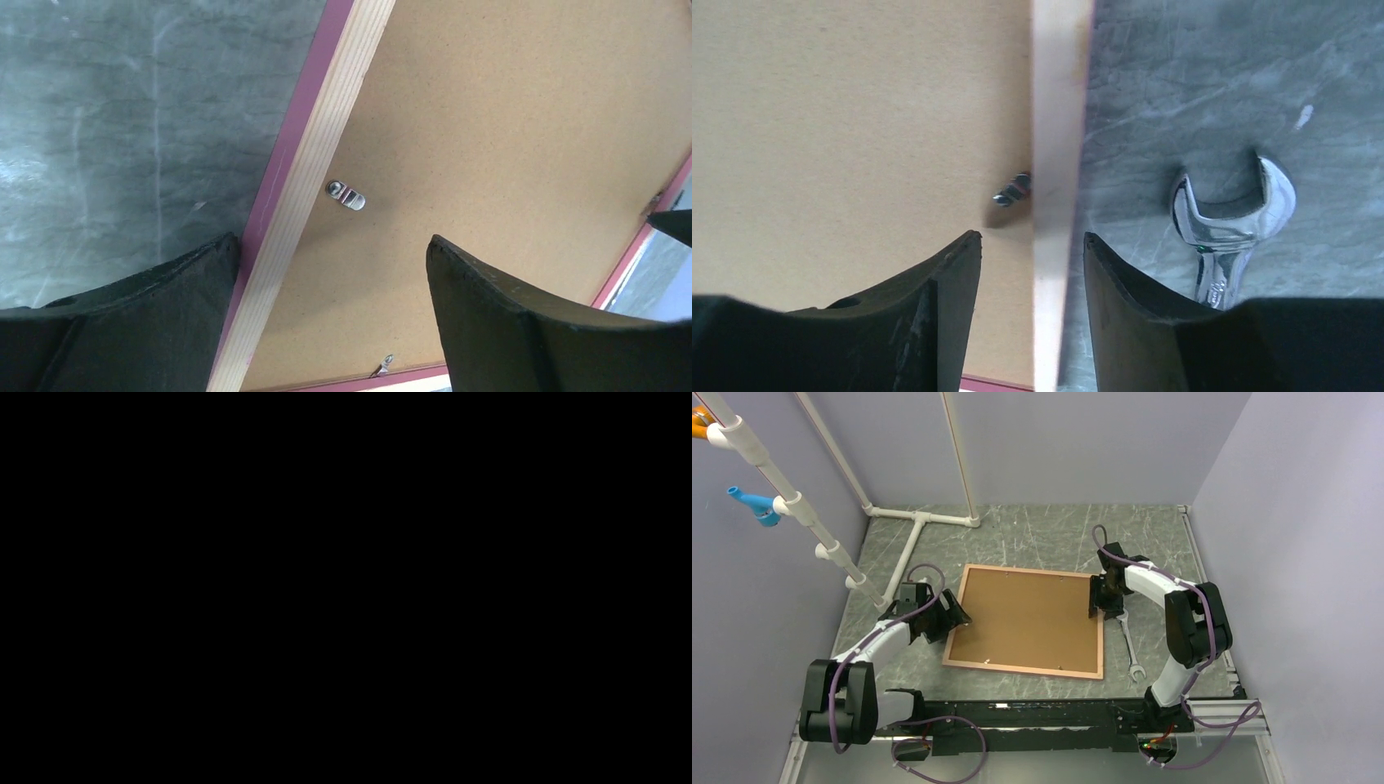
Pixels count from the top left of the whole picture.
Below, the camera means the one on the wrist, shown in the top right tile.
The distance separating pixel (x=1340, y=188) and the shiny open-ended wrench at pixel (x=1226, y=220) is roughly 0.041m.
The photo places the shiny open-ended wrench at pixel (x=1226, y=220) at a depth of 0.136m.
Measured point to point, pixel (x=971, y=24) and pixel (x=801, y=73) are 0.074m apart.
